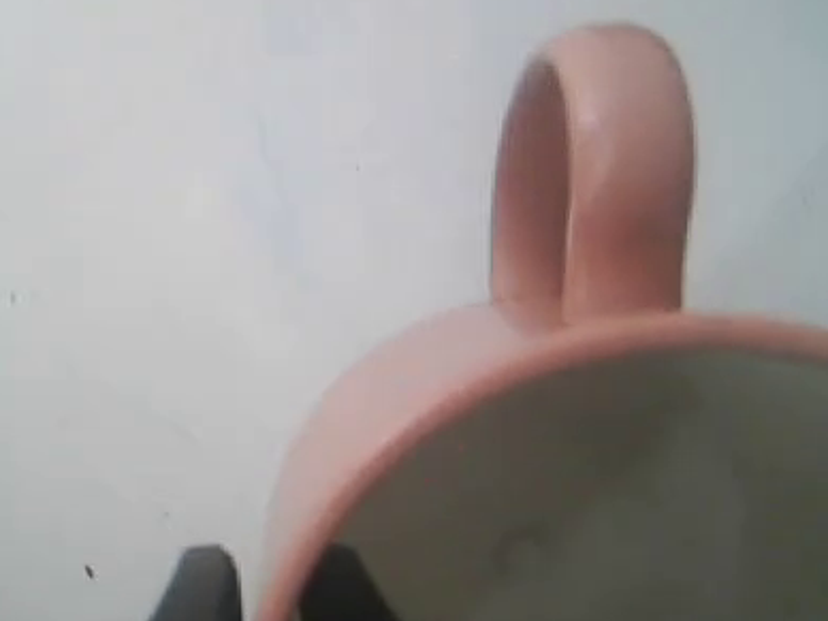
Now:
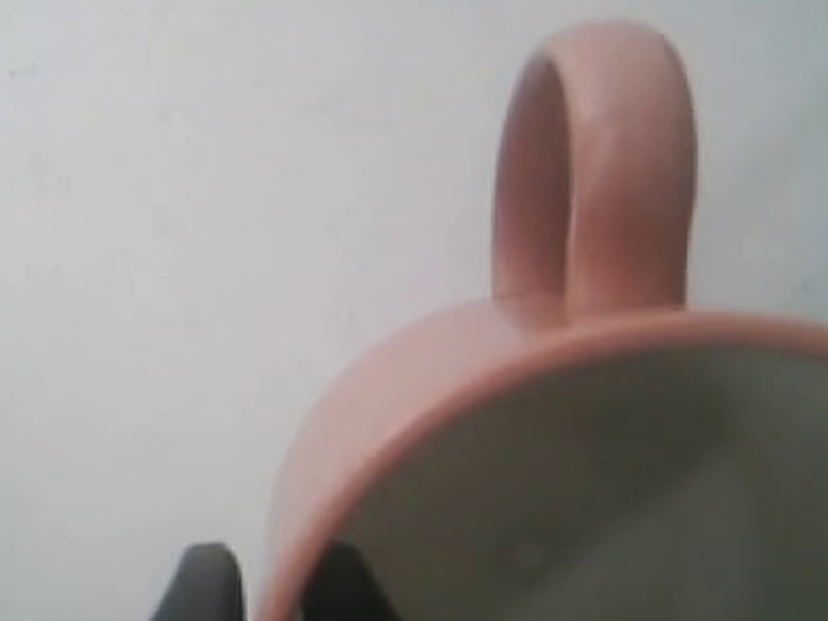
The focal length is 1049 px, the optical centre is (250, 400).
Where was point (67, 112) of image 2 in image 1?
out of view
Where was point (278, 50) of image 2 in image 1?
out of view
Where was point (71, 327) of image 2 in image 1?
out of view
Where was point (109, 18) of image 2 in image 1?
out of view
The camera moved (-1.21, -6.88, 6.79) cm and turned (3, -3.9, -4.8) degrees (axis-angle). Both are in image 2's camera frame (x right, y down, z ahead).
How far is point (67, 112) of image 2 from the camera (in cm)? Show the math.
In image 1: out of view, so can't triangulate
Depth by eye ~ 20.4 cm
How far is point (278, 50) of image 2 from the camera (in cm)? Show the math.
In image 1: out of view, so can't triangulate
Depth by eye ~ 19.9 cm
